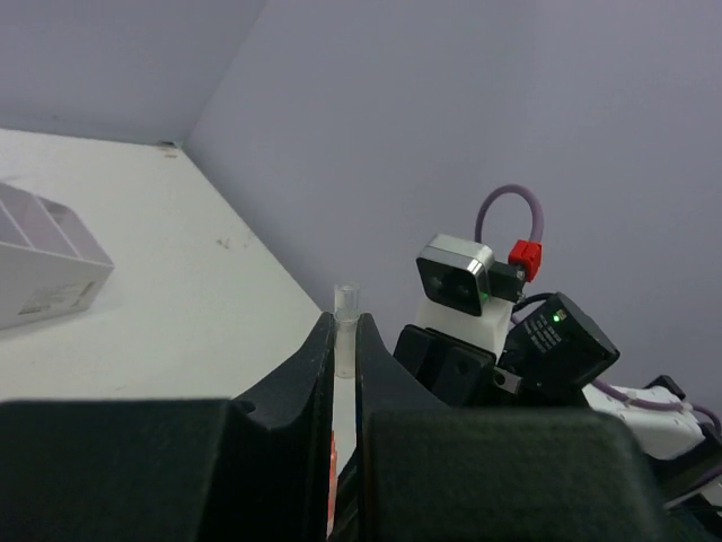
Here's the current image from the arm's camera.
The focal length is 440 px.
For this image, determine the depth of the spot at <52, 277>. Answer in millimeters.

I'd say 410mm.

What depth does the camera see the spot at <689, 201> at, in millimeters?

Close to 590mm.

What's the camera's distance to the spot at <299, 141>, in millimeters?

That's 826mm.

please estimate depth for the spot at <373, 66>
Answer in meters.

Roughly 0.746m from the viewpoint.

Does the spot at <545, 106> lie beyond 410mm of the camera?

Yes.

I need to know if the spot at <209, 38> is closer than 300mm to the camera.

No.

